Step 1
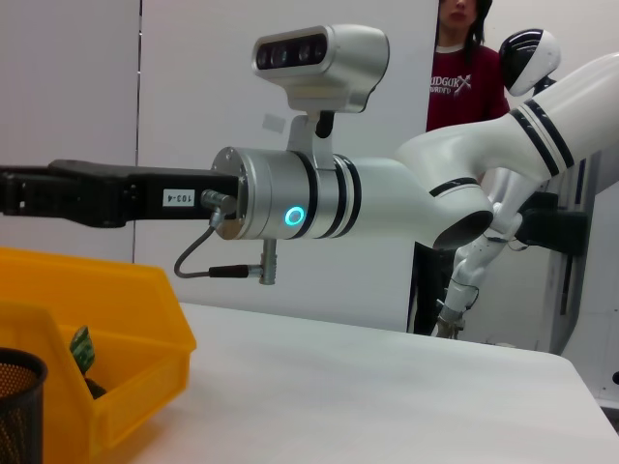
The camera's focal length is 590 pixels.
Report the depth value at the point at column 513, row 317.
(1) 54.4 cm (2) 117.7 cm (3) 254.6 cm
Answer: 3
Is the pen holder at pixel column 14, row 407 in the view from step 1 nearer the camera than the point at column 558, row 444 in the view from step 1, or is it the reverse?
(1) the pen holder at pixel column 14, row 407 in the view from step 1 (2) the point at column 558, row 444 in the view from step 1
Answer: 1
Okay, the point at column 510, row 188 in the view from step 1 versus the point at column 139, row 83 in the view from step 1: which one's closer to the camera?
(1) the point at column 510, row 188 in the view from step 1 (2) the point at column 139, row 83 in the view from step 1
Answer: 2
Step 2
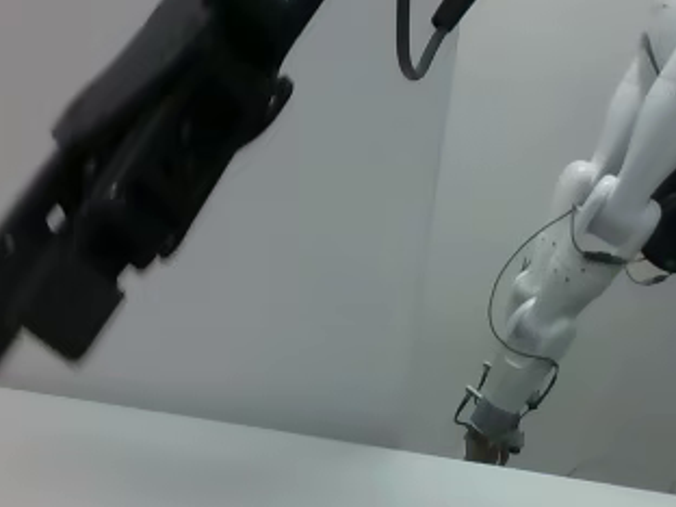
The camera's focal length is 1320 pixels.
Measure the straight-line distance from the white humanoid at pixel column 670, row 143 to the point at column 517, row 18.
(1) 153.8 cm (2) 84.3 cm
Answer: 2
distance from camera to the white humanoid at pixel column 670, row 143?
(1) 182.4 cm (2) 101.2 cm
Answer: 1
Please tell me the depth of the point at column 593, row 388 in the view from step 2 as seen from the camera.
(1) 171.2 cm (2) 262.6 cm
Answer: 2
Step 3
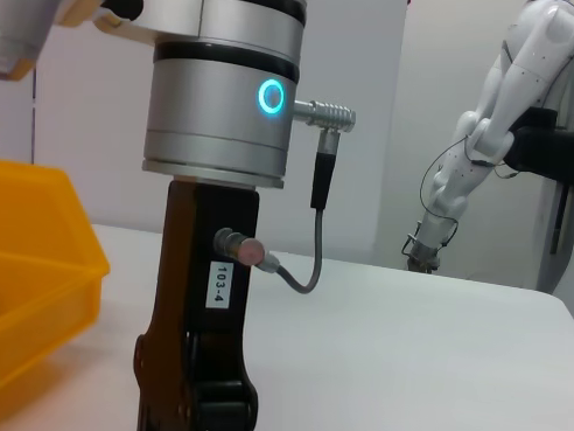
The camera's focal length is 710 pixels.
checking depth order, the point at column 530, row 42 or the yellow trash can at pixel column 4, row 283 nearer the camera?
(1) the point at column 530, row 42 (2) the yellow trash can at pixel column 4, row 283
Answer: 2
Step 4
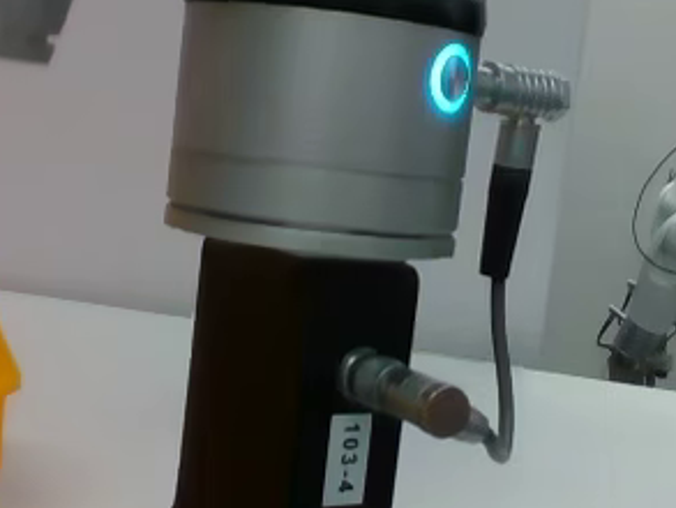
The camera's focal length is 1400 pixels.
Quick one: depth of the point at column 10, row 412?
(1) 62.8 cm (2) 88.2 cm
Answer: 1
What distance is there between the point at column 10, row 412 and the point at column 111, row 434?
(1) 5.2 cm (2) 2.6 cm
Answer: 1
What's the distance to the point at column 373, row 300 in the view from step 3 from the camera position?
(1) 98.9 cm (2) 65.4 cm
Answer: 2
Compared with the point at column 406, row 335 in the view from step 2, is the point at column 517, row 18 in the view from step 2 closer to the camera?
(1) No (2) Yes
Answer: 1
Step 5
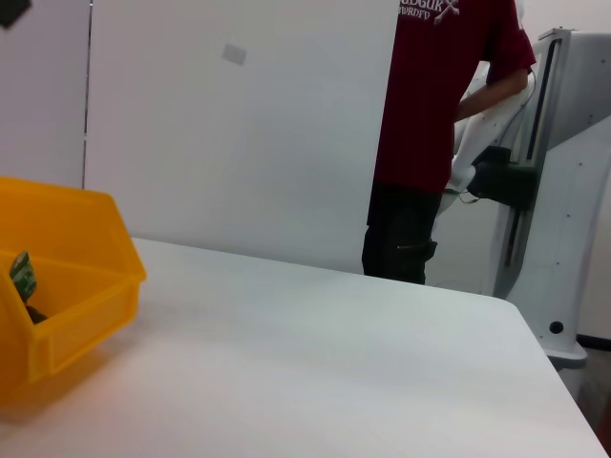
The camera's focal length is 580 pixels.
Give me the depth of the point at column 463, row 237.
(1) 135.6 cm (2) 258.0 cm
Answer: 2
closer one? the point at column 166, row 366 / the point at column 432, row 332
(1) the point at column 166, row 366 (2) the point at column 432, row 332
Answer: 1
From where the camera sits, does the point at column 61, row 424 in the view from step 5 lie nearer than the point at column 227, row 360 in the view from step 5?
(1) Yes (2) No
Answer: 1
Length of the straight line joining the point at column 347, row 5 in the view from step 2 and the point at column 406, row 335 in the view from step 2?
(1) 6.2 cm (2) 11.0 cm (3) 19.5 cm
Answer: 3
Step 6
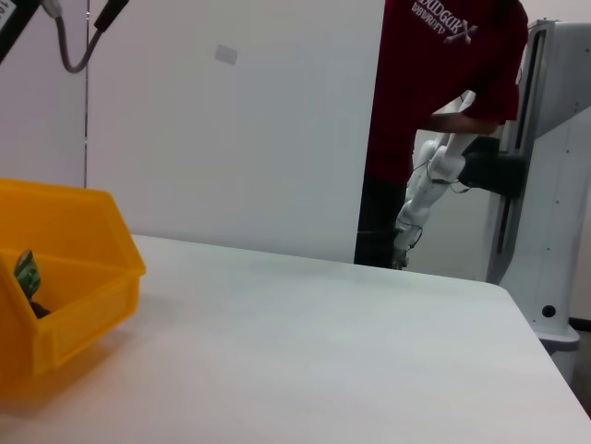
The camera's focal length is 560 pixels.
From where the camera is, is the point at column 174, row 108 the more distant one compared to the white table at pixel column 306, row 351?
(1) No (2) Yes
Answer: 2
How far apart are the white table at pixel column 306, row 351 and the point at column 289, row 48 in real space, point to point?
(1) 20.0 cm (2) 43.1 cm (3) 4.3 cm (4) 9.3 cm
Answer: 2
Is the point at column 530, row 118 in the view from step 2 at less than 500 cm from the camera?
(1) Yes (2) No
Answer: 1
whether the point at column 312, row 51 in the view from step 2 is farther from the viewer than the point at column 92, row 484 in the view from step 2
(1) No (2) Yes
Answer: 2
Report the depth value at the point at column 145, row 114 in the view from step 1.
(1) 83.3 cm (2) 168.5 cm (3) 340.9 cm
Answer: 1
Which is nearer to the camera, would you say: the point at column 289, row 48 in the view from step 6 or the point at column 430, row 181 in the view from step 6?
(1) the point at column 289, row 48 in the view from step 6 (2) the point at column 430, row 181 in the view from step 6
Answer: 1
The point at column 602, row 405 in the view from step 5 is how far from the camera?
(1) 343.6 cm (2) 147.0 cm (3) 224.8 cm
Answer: 3
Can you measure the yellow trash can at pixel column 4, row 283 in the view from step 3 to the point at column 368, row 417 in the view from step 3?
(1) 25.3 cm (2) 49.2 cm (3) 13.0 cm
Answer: 1
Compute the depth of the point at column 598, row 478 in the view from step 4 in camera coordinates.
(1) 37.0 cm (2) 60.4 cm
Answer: 2
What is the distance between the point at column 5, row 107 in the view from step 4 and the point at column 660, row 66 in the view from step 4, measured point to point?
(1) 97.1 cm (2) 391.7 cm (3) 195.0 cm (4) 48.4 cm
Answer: 3
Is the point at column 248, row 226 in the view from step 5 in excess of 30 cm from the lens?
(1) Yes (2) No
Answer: 1
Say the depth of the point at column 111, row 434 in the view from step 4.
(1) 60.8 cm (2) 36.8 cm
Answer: 1
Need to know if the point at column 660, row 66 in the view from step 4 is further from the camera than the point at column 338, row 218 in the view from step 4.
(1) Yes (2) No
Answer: 1
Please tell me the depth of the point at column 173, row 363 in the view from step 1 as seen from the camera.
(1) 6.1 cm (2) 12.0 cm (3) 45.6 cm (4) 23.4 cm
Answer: 3
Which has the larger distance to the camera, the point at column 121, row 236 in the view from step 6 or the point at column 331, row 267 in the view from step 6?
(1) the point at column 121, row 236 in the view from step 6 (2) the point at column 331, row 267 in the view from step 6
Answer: 2
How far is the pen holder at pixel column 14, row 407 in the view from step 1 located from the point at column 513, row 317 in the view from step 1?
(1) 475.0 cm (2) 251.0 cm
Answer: 2
